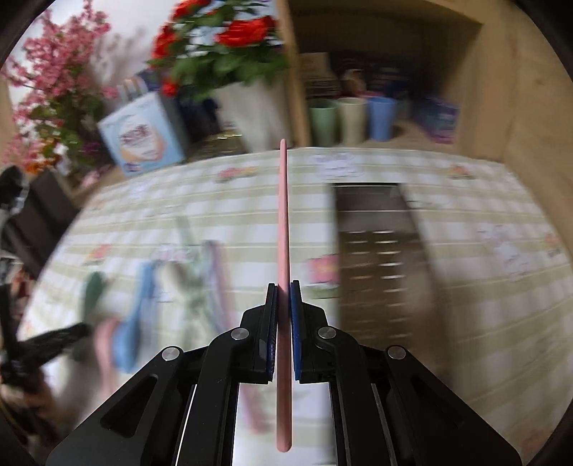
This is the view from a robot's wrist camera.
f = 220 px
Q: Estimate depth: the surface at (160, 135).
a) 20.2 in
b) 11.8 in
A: a
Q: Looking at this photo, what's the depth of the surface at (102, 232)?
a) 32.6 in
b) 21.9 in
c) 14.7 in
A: c
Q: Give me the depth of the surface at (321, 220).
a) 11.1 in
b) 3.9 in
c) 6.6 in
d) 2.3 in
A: a
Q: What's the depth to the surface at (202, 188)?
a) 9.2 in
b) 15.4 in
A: b
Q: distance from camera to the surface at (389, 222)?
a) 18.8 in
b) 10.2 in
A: b
